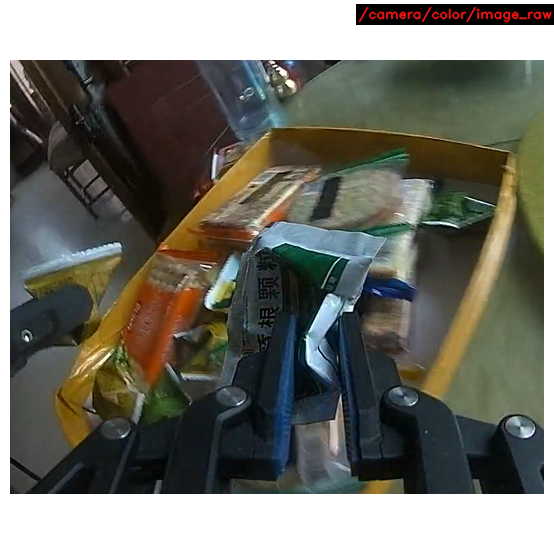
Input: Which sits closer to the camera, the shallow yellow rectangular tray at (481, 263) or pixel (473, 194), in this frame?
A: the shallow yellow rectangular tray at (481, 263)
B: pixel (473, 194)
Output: A
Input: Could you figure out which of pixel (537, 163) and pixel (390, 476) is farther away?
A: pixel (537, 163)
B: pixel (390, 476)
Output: A
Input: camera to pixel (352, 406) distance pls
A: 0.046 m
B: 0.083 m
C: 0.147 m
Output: B
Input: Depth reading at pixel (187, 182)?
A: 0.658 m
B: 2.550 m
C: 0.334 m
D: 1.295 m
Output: D
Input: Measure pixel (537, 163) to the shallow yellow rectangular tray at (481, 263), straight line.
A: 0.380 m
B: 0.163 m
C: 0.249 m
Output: B
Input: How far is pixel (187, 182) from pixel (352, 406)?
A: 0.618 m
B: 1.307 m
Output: B
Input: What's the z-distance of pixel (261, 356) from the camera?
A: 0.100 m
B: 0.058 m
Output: A
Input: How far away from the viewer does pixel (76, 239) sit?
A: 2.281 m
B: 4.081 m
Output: A
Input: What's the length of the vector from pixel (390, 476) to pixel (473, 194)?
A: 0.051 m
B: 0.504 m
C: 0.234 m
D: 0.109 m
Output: C
